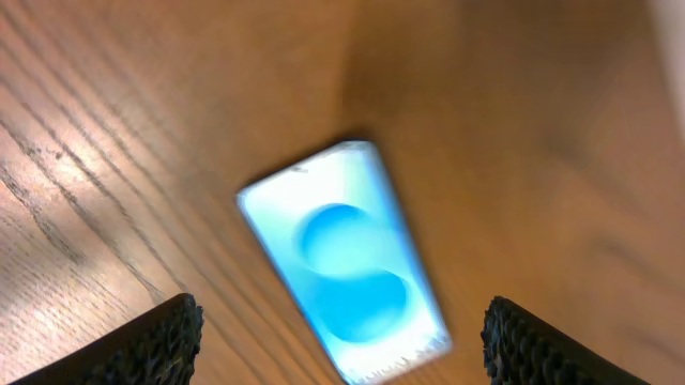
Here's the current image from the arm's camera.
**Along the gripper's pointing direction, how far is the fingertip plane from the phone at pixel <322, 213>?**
About 0.086 m, forward only.

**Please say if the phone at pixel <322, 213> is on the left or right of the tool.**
My answer: left.

